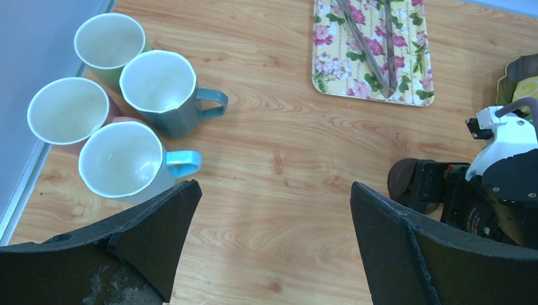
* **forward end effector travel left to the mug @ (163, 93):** 215mm
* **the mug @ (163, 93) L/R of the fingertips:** left
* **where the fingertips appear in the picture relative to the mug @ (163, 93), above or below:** below
